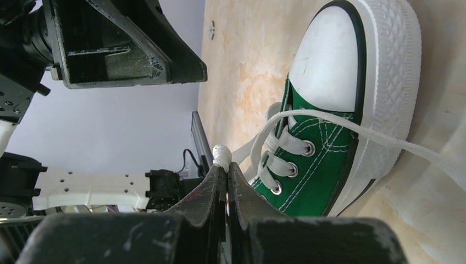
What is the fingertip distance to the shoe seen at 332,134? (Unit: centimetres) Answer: 6.5
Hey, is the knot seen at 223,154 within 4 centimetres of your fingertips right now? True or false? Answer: true
